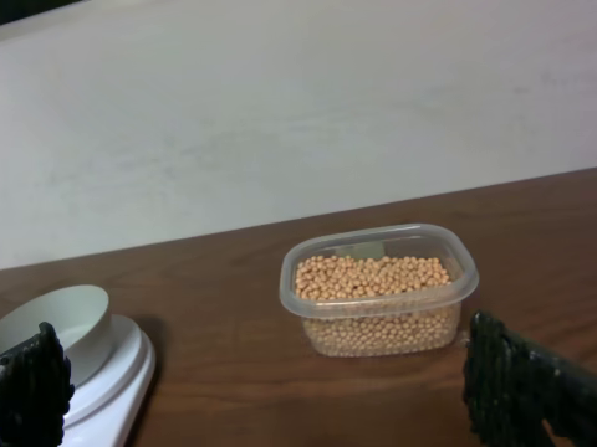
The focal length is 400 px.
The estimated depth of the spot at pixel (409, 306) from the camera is 0.316 meters.
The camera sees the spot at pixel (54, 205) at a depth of 0.638 meters.
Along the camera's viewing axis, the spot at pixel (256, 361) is 0.380 meters out.
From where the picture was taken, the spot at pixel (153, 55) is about 0.548 meters away.
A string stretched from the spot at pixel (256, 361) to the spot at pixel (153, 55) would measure 0.438 meters.
